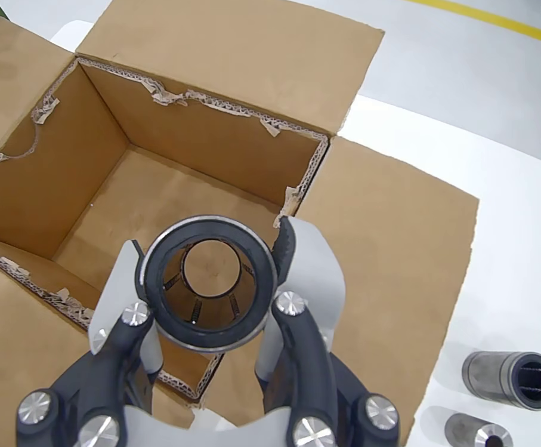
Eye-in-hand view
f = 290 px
Operator: The surface at (67, 385) is how far from the camera? In inches, please.
Robot: 2.5 inches
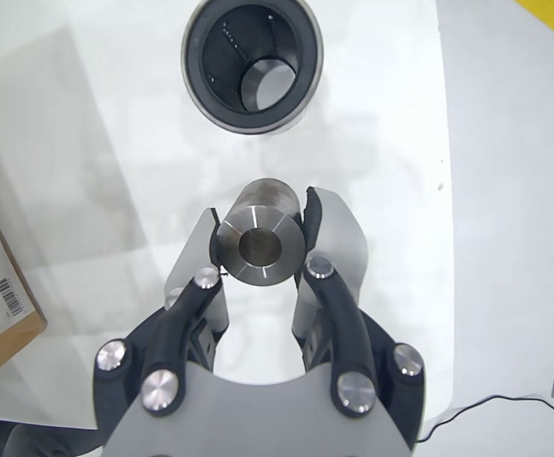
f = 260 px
Operator: The black-lined metal sleeve located at (213, 69) is how far from the camera? In inches, please.
Robot: 3.9 inches
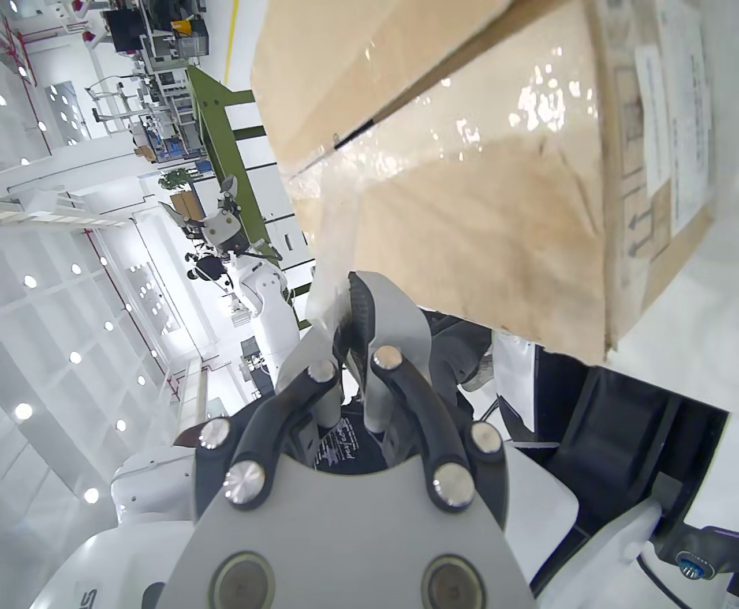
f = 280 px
Operator: The surface at (606, 432) is how far from the camera? In inches, please.
Robot: 19.2 inches
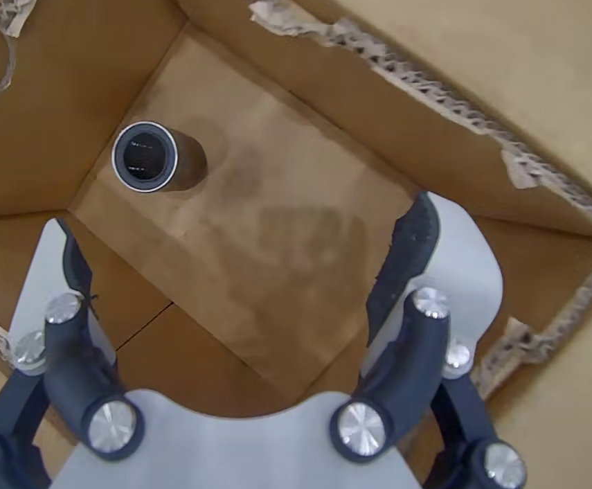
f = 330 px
Operator: The small dark upright cylinder located at (145, 161) is how far from the camera? In inches, please.
Robot: 9.1 inches
